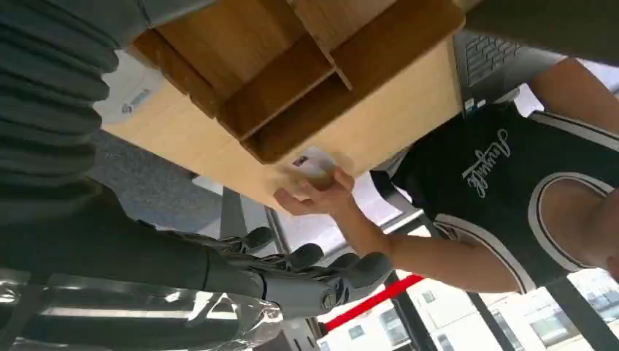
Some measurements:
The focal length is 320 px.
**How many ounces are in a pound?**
16 ounces

**Tell me the distance from the camera to the spot at (312, 162).**
About 54 cm from the camera.

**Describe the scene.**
A tilted view shows a light wooden table with a divided wooden tray and a laptop on it. A person in a black sleeveless top with white trim reaches toward a small white item, while a dark robotic hand fills the left side. Windows with buildings outside are visible at the bottom right.

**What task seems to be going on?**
A person seems to be handling a small white item at the table beside a wooden tray, near a robot hand.

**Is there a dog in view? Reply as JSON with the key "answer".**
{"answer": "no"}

